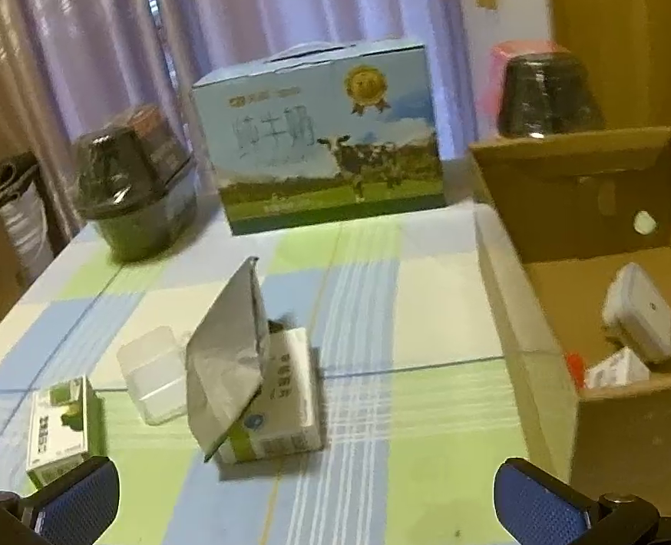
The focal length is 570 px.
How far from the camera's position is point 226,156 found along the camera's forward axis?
0.671m

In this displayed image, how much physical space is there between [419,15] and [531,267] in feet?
3.674

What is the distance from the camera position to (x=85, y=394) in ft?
1.464

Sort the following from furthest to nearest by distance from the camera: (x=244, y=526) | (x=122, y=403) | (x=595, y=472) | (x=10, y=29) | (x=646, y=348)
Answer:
(x=10, y=29) > (x=122, y=403) > (x=646, y=348) > (x=244, y=526) > (x=595, y=472)

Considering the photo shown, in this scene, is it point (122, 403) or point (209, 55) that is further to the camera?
point (209, 55)

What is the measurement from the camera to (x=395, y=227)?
66.6 centimetres

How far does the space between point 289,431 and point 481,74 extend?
3.858 feet

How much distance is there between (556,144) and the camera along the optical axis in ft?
1.574

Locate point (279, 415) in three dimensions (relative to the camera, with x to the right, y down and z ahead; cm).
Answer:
(-3.9, 10.0, 39.3)

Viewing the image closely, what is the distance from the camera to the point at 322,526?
329mm

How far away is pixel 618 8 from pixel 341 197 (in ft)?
1.622

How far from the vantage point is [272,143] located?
660 millimetres

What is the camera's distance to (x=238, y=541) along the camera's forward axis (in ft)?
1.072

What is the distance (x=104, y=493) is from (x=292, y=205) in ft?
1.985

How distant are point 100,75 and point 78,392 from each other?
139.2cm

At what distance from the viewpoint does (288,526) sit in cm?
33.3

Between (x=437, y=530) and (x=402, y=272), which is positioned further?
(x=402, y=272)

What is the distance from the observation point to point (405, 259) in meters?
0.596

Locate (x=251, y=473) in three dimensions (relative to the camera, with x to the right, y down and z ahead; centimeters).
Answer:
(-5.8, 13.9, 38.0)

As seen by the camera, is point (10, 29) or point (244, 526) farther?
point (10, 29)

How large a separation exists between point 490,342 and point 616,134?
0.736ft

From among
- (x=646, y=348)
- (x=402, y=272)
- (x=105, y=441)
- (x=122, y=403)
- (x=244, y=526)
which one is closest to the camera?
(x=244, y=526)

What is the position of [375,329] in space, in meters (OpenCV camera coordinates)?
(0.035, 0.050, 0.504)
